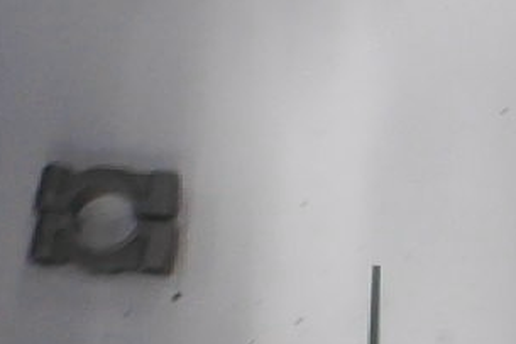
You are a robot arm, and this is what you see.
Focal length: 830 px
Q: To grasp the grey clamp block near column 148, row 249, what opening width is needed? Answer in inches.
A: 2.1 inches
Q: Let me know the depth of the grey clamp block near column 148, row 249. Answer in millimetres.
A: 315 millimetres
